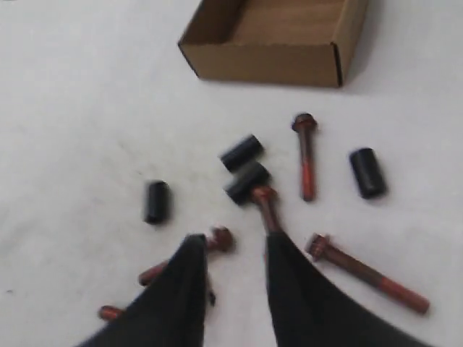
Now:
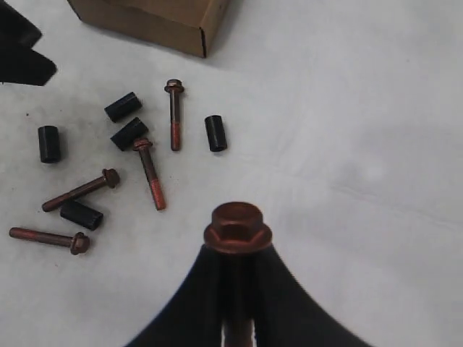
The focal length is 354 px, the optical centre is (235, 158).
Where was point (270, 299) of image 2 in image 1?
on the gripper
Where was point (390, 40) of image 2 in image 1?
out of view
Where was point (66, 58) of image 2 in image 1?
[182, 112]
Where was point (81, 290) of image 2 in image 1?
out of view
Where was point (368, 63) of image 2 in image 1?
out of view
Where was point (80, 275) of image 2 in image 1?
out of view
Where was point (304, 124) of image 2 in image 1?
out of view
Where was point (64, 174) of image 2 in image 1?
[169, 238]
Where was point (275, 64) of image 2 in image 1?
[446, 79]
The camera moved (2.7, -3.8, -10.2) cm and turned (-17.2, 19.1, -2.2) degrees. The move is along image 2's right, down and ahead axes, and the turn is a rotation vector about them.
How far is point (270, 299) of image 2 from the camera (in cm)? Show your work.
Match in image 1: it moves with the camera, so can't triangulate
Depth by eye ≈ 8.1 cm
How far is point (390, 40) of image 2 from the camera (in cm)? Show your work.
Match in image 1: out of view, so can't triangulate
Depth by eye ≈ 38.7 cm
